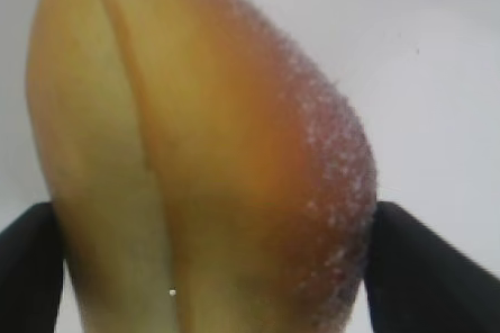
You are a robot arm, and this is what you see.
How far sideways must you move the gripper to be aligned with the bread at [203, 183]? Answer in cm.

0.2 cm to the left

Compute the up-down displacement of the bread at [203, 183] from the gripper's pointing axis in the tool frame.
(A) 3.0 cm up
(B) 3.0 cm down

(A)

